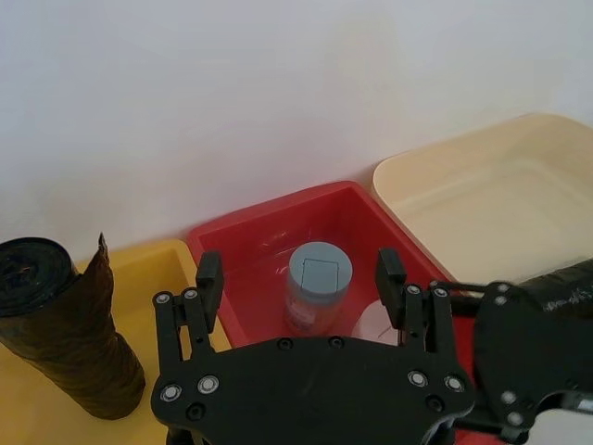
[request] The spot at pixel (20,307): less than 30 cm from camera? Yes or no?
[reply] yes
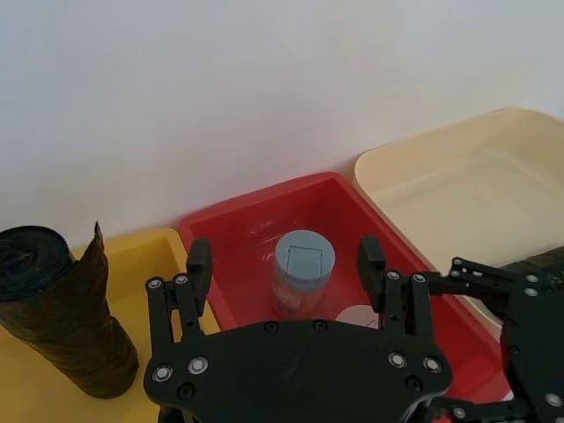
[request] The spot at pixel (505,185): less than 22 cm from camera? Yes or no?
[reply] no
